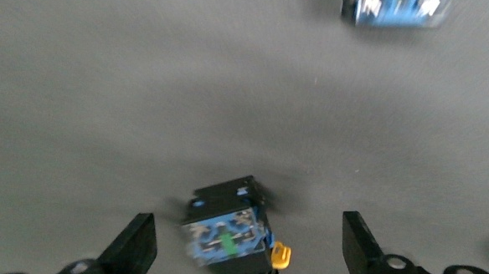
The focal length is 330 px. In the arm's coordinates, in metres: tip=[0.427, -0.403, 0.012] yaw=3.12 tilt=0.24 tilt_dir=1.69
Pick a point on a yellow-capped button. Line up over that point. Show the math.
Yellow-capped button: pixel (281, 253)
Where the gripper would land: (250, 233)
Offset right in the picture ≈ 0.016 m
Offset up in the picture ≈ -0.019 m
Picture right, in the arm's axes = (cos(yaw), sin(yaw)) = (cos(3.12), sin(3.12)) = (-1.000, 0.022)
Picture up, in the arm's axes = (-sin(yaw), cos(yaw)) = (-0.022, -1.000)
Move = offset right × picture right + offset up × picture up = 0.016 × (-1.000, 0.022) + (-0.019) × (-0.022, -1.000) = (-0.016, 0.019) m
Target = tip + move = (0.427, -0.403) + (-0.016, 0.019) = (0.411, -0.384) m
Length of the move = √((-0.016)² + 0.019²) = 0.025 m
Lined up to begin with (within 0.02 m)? 0.025 ≥ 0.02, so no
